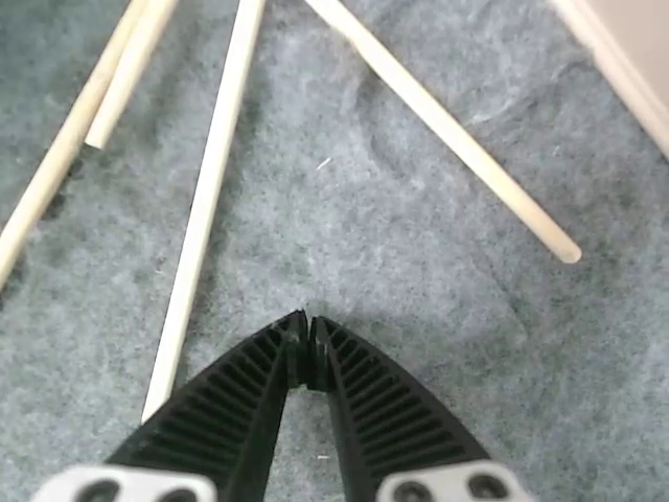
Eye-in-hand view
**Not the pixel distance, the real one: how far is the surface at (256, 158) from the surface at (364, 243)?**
Roughly 3.6 cm in a straight line.

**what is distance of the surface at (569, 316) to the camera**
Somewhere near 13.6 cm.

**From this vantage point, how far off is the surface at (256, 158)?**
The camera is 12.4 cm from the surface at (256, 158).

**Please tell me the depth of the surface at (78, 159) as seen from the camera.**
The camera is 12.1 cm from the surface at (78, 159).

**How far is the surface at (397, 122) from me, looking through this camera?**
Close to 12.6 cm.

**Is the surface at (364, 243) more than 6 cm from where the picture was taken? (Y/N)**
Y

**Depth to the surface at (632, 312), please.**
Somewhere near 13.7 cm.

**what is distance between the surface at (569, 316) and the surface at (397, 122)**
7.4 cm

